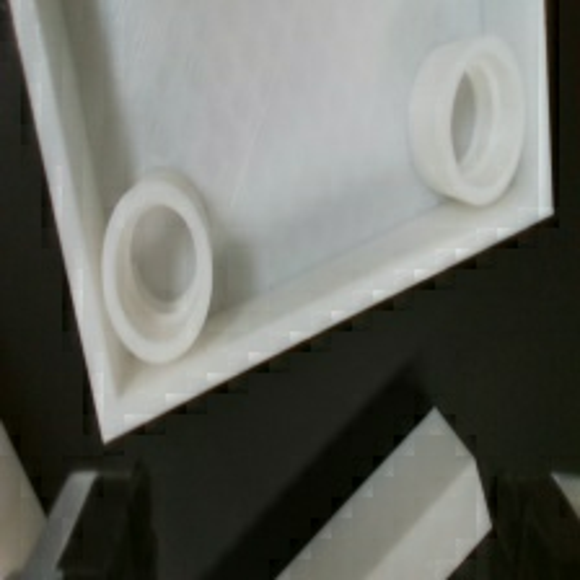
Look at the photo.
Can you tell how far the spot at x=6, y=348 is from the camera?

Somewhere near 14.4 centimetres.

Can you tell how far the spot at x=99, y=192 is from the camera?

Somewhere near 14.1 centimetres.

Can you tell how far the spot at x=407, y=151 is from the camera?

Somewhere near 16.1 centimetres.

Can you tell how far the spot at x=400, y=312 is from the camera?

Somewhere near 17.4 centimetres.

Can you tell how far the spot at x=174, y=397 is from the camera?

Somewhere near 12.8 centimetres.

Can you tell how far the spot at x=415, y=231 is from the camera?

Somewhere near 15.3 centimetres.

